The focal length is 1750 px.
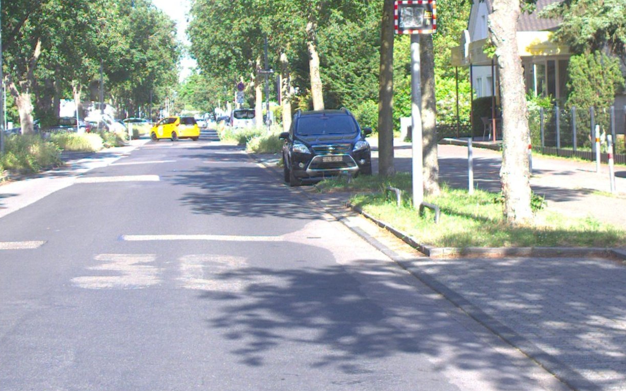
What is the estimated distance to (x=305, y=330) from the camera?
1274 centimetres

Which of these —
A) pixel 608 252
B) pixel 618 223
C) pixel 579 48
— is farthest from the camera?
pixel 579 48

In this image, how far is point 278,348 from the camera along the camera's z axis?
1182 cm

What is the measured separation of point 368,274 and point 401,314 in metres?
3.35

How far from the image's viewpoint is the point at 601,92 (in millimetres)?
47683

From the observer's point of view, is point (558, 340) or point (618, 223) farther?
point (618, 223)

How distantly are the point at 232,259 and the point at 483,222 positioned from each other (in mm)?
4533

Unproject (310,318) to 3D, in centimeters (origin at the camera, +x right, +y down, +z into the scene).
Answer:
(-2, 95, 1356)

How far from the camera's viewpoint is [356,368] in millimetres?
10789

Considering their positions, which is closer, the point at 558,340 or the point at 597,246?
the point at 558,340

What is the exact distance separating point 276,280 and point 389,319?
3395 millimetres

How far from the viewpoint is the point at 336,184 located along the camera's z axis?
3539 cm

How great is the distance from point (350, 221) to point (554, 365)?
48.2 feet

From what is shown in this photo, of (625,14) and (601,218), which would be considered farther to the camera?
(625,14)

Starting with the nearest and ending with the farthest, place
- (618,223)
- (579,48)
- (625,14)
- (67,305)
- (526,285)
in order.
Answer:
1. (67,305)
2. (526,285)
3. (618,223)
4. (625,14)
5. (579,48)

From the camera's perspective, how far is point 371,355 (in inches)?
452

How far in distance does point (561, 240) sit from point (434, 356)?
7618 millimetres

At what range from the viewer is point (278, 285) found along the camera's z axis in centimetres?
1614

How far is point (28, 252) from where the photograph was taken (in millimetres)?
19593

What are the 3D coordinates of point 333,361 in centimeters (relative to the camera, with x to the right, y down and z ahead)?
(13, 106, 1125)

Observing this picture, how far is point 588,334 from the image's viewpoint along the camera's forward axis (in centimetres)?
1230

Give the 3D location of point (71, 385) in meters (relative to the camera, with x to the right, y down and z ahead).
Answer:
(-1.35, 1.05, 9.76)

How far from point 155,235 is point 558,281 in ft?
25.4
